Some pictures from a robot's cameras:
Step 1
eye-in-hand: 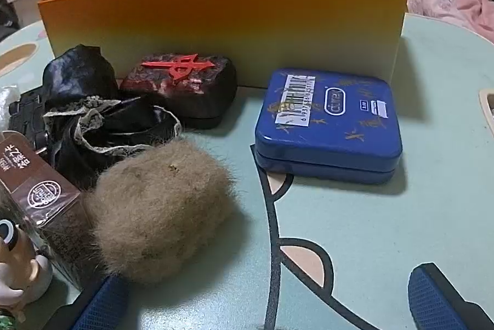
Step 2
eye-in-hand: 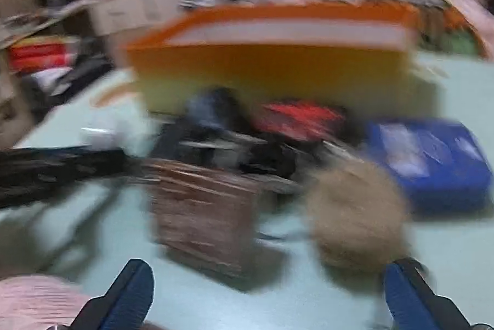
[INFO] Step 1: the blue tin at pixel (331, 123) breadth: 6 centimetres
